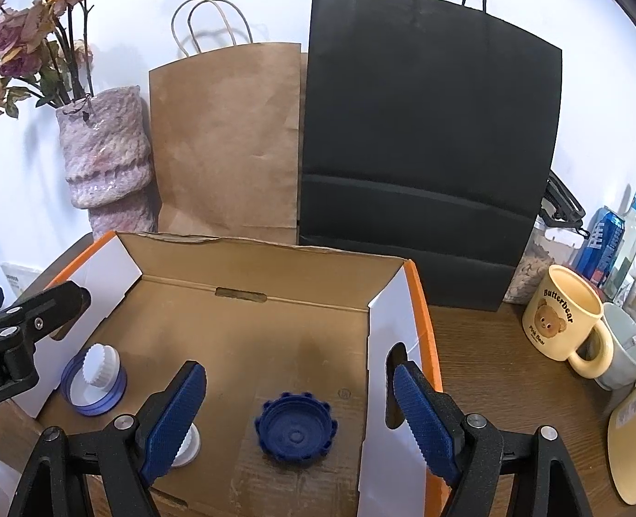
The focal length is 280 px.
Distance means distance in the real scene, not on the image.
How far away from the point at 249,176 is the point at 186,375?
0.247 metres

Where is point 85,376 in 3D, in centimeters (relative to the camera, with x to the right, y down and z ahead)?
(-19.3, 9.4, 16.0)

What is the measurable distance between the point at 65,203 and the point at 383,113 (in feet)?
2.001

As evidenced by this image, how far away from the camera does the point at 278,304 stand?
283mm

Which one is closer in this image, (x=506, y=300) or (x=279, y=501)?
(x=279, y=501)

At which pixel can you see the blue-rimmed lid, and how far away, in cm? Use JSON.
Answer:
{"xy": [94, 388], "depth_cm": 16.6}

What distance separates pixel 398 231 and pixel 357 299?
7.8 cm

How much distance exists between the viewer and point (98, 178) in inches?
10.18

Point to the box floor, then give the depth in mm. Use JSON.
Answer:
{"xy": [258, 342], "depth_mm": 241}

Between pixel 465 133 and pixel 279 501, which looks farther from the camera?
pixel 465 133

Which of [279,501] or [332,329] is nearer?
[279,501]

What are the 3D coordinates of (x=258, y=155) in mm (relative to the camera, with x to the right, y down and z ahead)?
(-62, -111, 286)

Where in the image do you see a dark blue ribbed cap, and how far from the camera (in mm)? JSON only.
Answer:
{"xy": [296, 431], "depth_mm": 161}

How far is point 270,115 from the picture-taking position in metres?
0.268

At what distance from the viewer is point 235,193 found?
0.305 m

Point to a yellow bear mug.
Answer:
[565, 319]

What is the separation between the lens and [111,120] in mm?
238

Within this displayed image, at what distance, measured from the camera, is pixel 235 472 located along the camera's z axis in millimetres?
141

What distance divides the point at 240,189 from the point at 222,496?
0.291m

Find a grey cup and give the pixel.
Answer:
[628, 347]

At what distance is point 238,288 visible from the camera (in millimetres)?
290

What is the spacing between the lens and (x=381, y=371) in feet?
0.647
